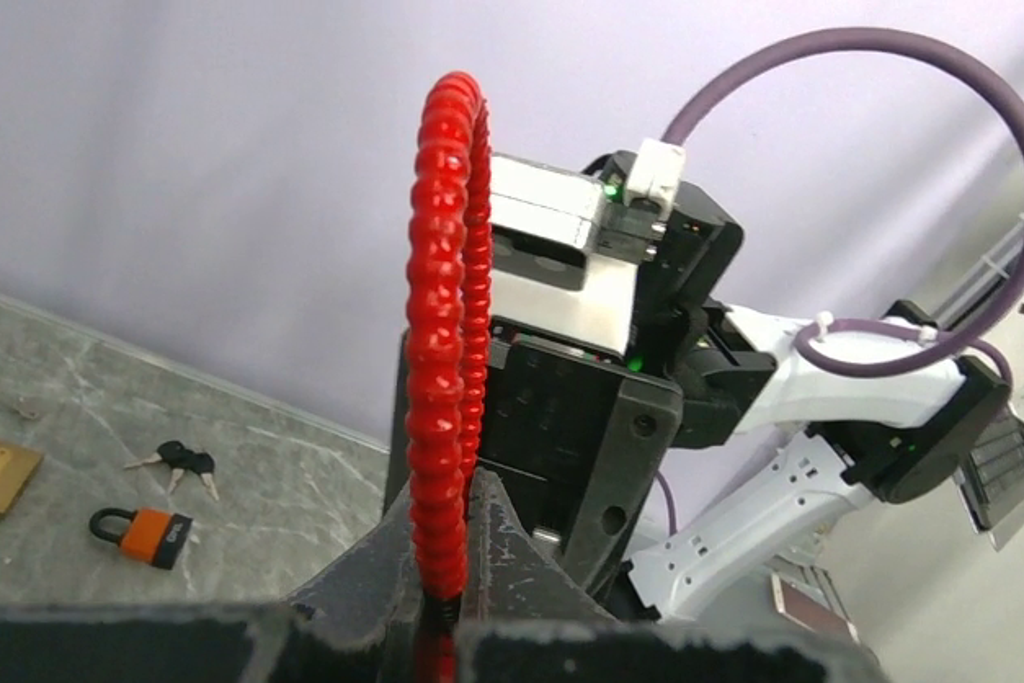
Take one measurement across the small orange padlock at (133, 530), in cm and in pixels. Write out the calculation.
Actual span: about 7.7 cm
Opposite edges: (90, 519), (183, 544)
Span in pixels = sqrt((183 - 90)^2 + (544 - 519)^2) = 96 px
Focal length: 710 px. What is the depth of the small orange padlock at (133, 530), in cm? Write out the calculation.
Depth = focal length * actual span / span in pixels = 710 * 7.7 / 96 = 56.9 cm
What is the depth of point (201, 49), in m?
0.61
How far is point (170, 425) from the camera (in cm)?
67.7
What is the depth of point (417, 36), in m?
0.61
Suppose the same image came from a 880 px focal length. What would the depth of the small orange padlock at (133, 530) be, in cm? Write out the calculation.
Depth = focal length * actual span / span in pixels = 880 * 7.7 / 96 = 70.6 cm
